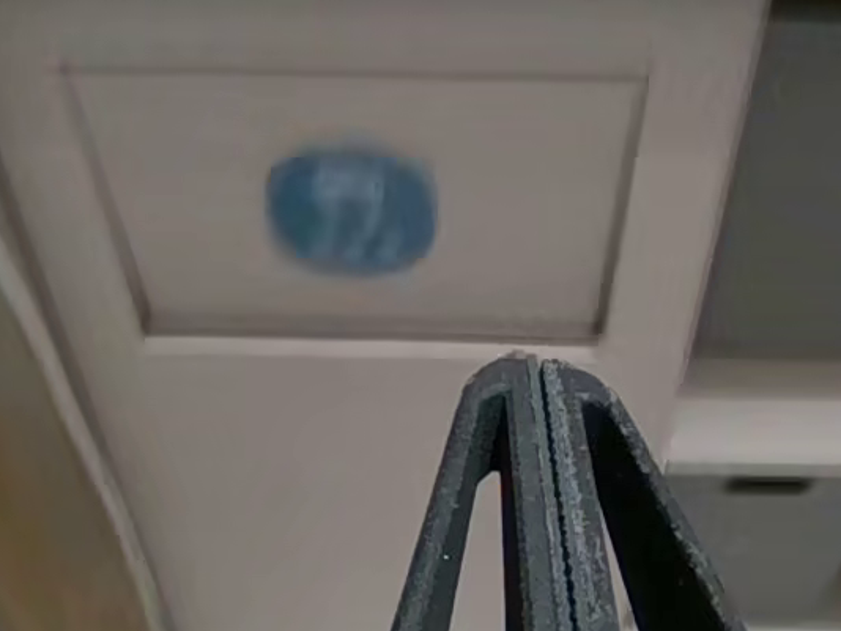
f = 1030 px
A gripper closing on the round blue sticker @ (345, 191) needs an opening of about 99 mm.
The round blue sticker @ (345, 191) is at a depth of 596 mm.
